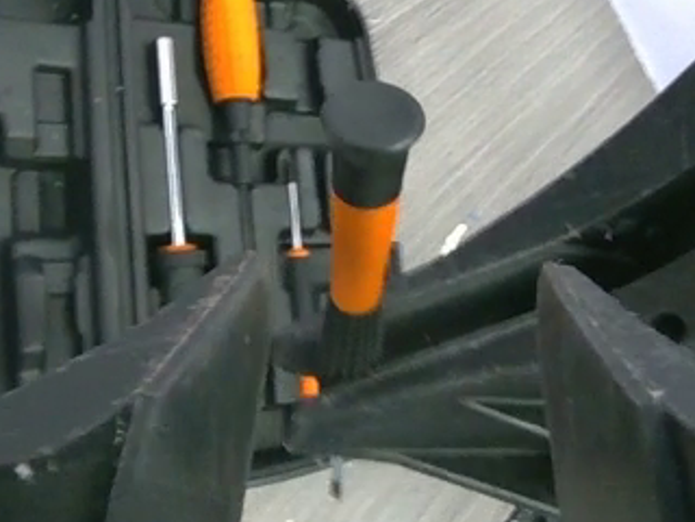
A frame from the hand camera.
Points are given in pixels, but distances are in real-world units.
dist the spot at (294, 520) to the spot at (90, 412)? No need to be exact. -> about 375 mm
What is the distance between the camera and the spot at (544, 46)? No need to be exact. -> about 604 mm
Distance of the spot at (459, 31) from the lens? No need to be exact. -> about 555 mm
